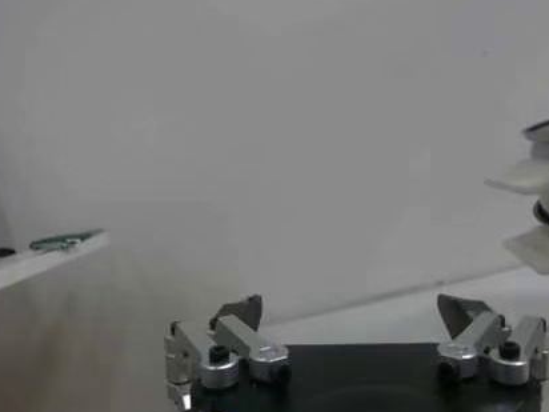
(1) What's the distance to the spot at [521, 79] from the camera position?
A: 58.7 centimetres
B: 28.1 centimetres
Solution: A
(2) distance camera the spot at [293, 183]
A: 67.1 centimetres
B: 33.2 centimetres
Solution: A
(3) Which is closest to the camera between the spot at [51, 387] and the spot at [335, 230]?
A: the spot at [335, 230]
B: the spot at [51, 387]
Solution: A
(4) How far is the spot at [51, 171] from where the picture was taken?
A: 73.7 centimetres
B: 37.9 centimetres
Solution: A
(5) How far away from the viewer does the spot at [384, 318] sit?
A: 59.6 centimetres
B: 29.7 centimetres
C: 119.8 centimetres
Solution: A
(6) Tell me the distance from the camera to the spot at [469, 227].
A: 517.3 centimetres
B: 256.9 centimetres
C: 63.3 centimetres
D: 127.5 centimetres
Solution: C
